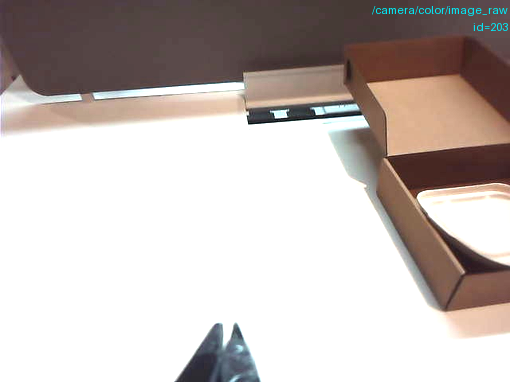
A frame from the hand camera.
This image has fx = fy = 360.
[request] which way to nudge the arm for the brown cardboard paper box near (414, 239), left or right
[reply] Right.
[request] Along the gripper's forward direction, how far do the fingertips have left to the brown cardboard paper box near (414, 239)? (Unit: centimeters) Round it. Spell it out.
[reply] Twenty-seven centimetres.
